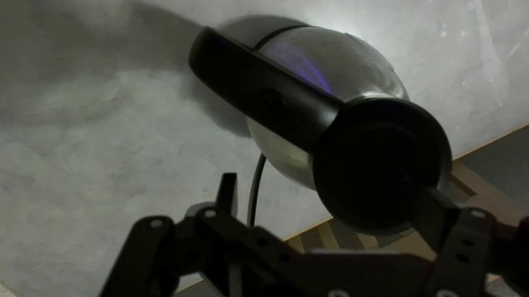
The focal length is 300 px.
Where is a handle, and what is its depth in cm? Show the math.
Location: (285, 103)
Opposite edges: (244, 113), (275, 62)
Apparent size = √((275 - 244)² + (113 - 62)²) = 60 px
Physical size ≈ 3.9 cm
Depth = focal length × physical size / apparent size = 300 × 3.9 / 60 = 19.5 cm
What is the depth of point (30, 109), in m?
0.393
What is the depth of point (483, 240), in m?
0.093
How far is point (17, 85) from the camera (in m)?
0.379
